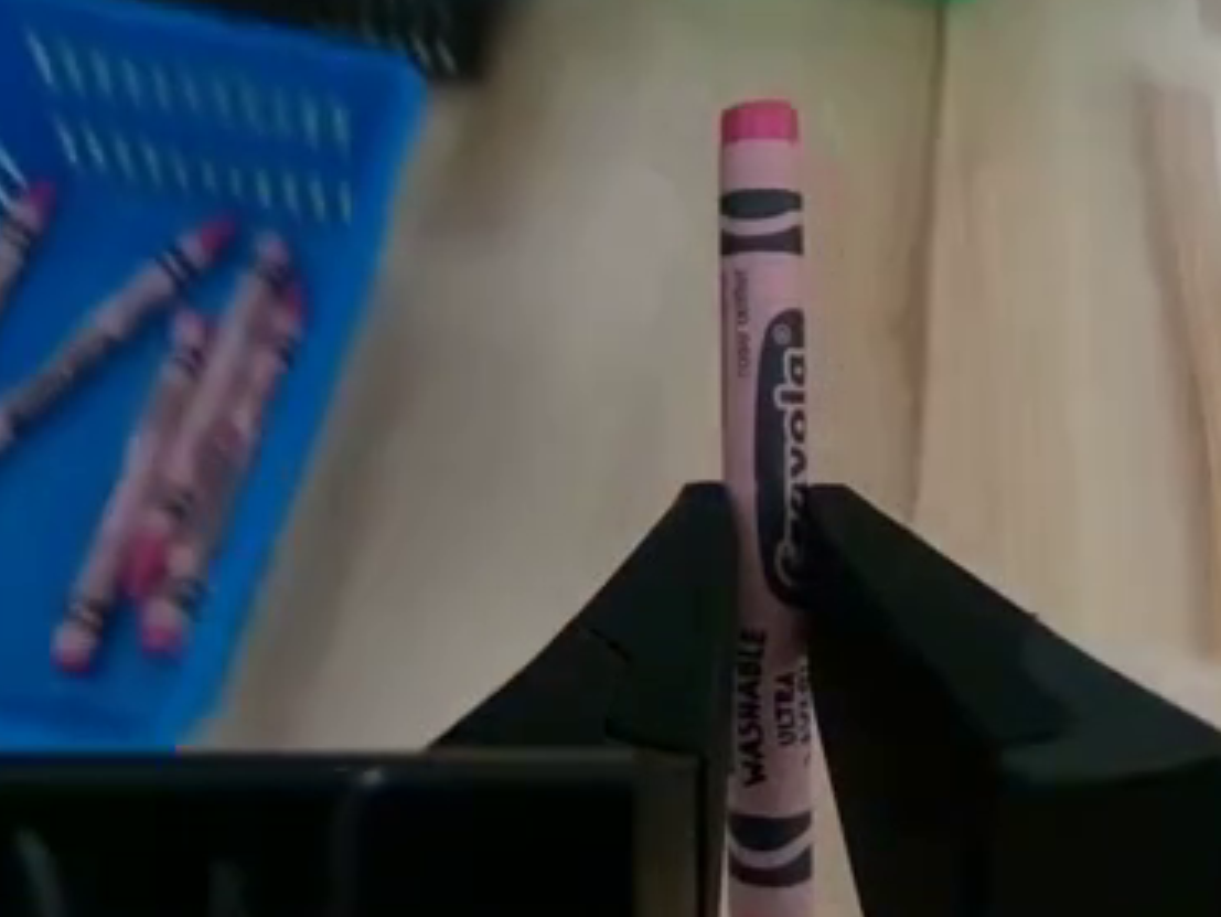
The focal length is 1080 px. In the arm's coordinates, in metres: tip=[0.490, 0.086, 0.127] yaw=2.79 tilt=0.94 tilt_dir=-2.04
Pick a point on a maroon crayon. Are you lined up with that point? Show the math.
Maroon crayon: at (766, 402)
Where the gripper would land if lowered vertically: (633, 782)
Gap right in the picture ~ -0.003 m
Gap up in the picture ~ 0.008 m
Picture right, in the arm's axes = (cos(yaw), sin(yaw)) = (cos(2.79), sin(2.79)) = (-0.939, 0.344)
Picture up, in the arm's axes = (-sin(yaw), cos(yaw)) = (-0.344, -0.939)
Move = gap right * picture right + gap up * picture up = -0.003 * (-0.939, 0.344) + 0.008 * (-0.344, -0.939) = (0.000, -0.009) m
Goal = tip + move = (0.490, 0.086) + (0.000, -0.009) = (0.490, 0.077) m
Length of the move = sqrt(0.000**2 + (-0.009)**2) = 0.009 m
Lined up (within 0.02 m)? 0.009 < 0.02, so yes
